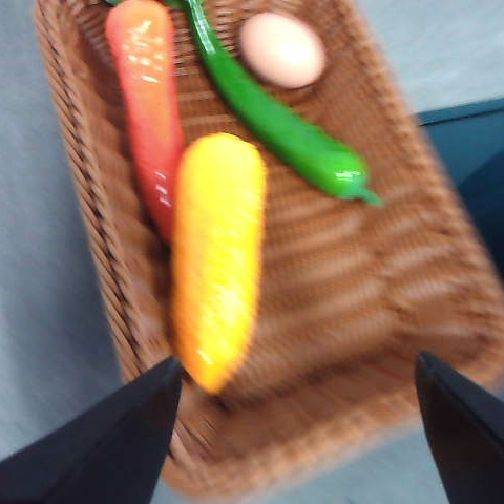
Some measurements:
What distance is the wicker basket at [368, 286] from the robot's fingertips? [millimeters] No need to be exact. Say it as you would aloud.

One hundred ninety millimetres.

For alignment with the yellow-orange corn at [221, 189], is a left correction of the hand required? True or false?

True.

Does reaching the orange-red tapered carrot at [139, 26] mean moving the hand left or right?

Left.

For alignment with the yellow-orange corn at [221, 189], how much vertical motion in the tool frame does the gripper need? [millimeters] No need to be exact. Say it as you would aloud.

Up by thirteen millimetres.

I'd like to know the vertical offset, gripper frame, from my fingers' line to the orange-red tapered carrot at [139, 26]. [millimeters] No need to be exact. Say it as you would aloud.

Up by ninety-six millimetres.

